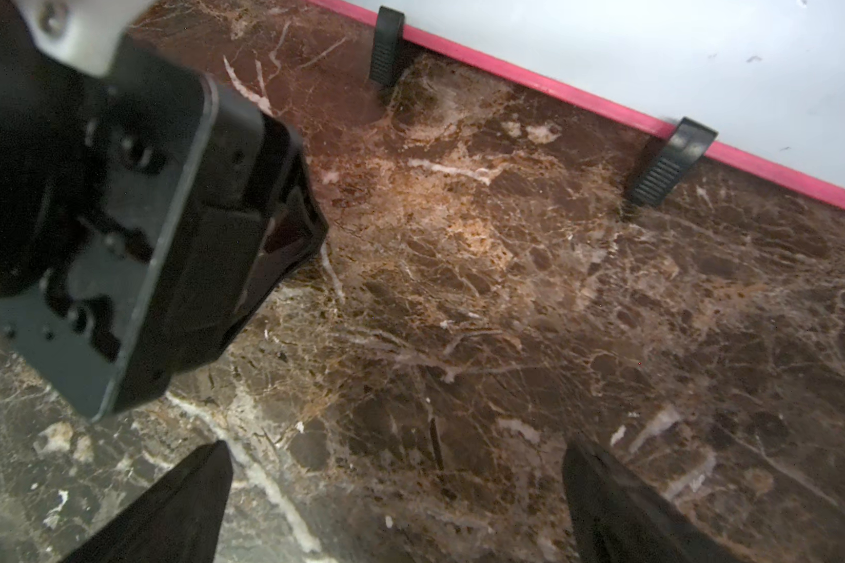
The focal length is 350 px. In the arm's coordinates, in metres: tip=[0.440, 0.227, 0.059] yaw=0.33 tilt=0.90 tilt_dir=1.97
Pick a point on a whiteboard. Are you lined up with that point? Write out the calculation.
Whiteboard: pixel (742, 40)
Spot straight below the gripper: (400, 456)
Error right in the image ≈ 0.126 m
Error up in the image ≈ 0.127 m
Image right, in the arm's axes = (cos(yaw), sin(yaw)) = (cos(0.33), sin(0.33)) = (0.946, 0.324)
Image up, in the arm's axes = (-sin(yaw), cos(yaw)) = (-0.324, 0.946)
Move = error right * image right + error up * image up = 0.126 * (0.946, 0.324) + 0.127 * (-0.324, 0.946) = (0.078, 0.161) m
Goal = tip + move = (0.440, 0.227) + (0.078, 0.161) = (0.518, 0.388) m
Length of the move = sqrt(0.078^2 + 0.161^2) = 0.179 m
Lined up (within 0.02 m)? 0.179 >= 0.02, so no
